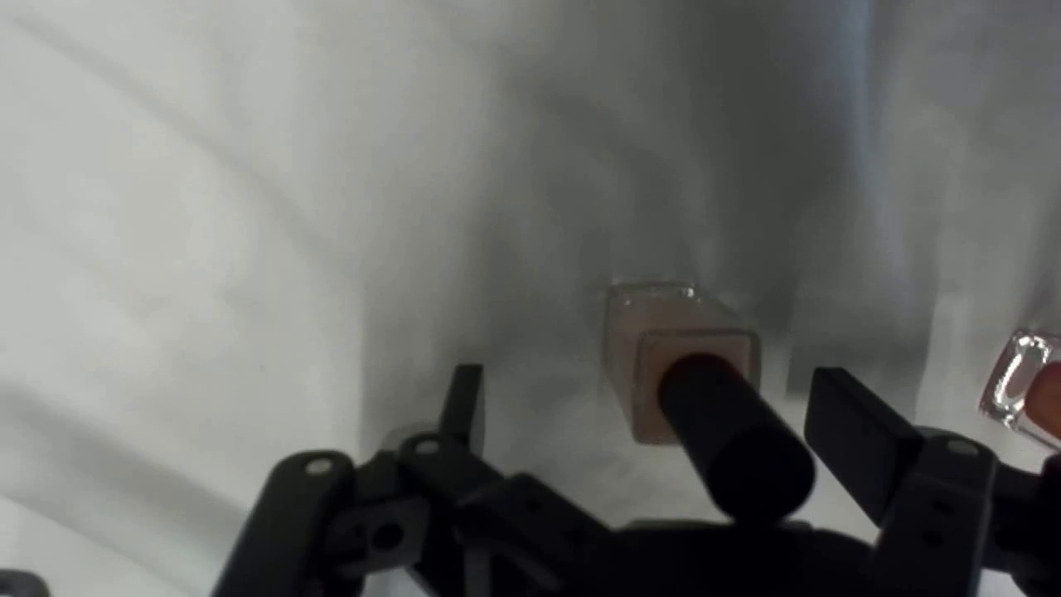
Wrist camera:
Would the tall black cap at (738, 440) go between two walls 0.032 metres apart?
yes
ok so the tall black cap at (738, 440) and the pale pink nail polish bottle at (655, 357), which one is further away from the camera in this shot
the pale pink nail polish bottle
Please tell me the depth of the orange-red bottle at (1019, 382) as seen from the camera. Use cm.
16.9 centimetres
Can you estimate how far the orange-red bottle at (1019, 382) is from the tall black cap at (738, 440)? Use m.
0.128 metres
